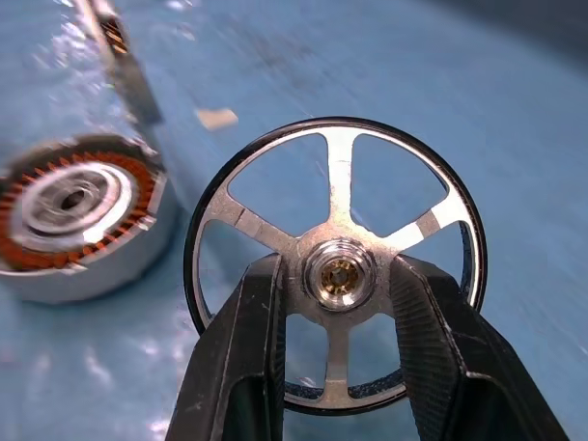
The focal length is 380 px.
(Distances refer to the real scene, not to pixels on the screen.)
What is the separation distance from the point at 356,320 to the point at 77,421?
12.8 centimetres

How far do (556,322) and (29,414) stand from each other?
232 mm

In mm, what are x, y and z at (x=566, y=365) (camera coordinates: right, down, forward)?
(117, 62, 161)

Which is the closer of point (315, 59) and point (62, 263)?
point (62, 263)

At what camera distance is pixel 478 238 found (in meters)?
0.099

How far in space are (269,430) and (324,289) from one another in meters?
0.039

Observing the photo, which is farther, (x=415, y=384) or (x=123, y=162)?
(x=123, y=162)

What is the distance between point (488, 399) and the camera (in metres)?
0.060

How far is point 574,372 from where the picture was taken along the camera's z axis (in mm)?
159

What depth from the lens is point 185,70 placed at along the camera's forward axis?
31.8 centimetres

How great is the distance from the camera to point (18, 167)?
20.0cm

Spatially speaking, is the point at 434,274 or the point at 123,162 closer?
the point at 434,274

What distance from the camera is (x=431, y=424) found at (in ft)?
0.229

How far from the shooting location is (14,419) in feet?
0.501

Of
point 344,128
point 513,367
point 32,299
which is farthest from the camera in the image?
point 32,299

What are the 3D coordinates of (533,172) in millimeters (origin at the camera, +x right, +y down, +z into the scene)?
(149, -30, 235)

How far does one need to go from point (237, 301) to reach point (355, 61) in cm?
29.3

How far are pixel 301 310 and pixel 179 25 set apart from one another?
36.8cm

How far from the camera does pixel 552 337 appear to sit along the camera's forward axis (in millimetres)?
169

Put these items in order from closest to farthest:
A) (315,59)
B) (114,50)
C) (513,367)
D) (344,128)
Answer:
(513,367) < (344,128) < (114,50) < (315,59)

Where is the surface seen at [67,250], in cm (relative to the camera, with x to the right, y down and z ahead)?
(-10.1, 1.3, 16.9)

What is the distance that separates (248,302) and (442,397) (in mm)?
39

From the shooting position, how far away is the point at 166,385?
0.521 feet
